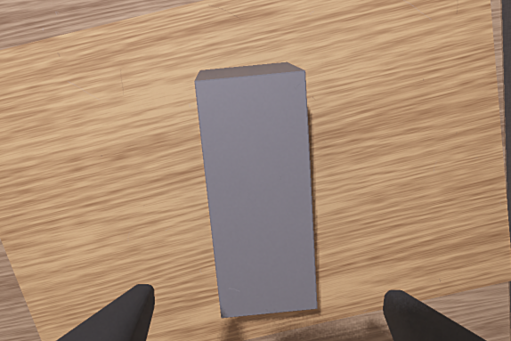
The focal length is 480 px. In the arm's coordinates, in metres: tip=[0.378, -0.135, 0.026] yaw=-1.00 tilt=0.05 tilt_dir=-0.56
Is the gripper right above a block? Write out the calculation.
Block: pixel (258, 187)
Spot straight below the gripper: (248, 182)
Error right in the picture ≈ 0.006 m
Error up in the picture ≈ -0.002 m
Picture right, in the arm's axes = (cos(yaw), sin(yaw)) = (cos(-1.00), sin(-1.00)) = (0.540, -0.841)
Picture up, in the arm's axes = (-sin(yaw), cos(yaw)) = (0.841, 0.540)
Move = error right × picture right + error up × picture up = 0.006 × (0.540, -0.841) + (-0.002) × (0.841, 0.540) = (0.002, -0.006) m
New position = tip + move = (0.378, -0.135) + (0.002, -0.006) = (0.380, -0.141) m
Distance to move = √(0.002² + (-0.006)²) = 0.006 m
Lined up (within 0.02 m)? 0.006 < 0.02, so yes
